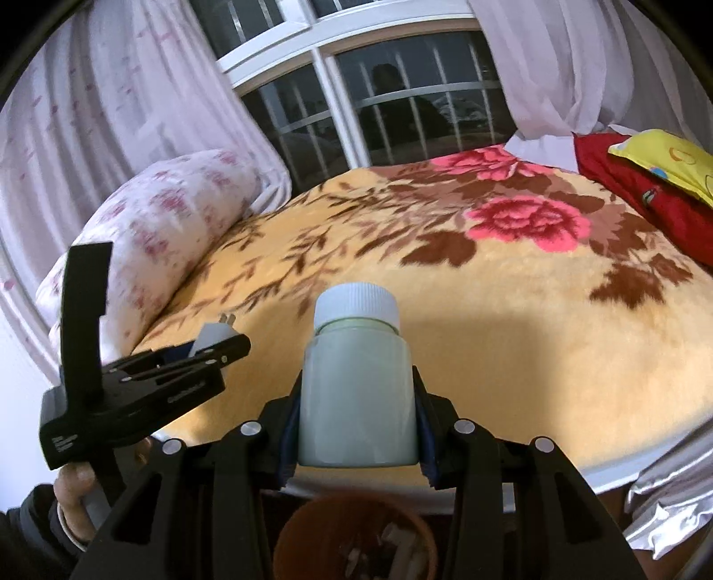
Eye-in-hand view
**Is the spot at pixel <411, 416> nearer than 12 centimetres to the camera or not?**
yes

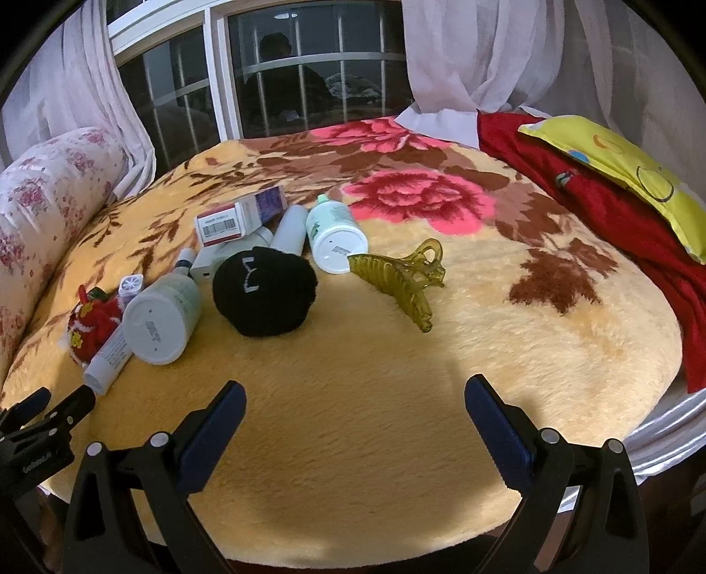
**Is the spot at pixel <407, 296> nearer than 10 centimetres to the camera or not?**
no

